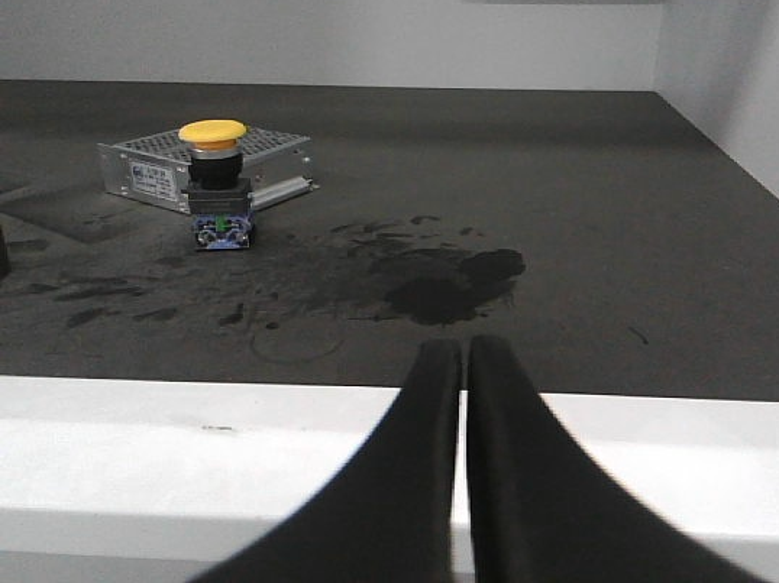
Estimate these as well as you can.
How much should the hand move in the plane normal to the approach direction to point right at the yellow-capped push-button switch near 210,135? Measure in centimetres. left 14.3, down 3.8
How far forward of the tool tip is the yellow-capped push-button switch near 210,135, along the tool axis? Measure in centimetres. 30.8
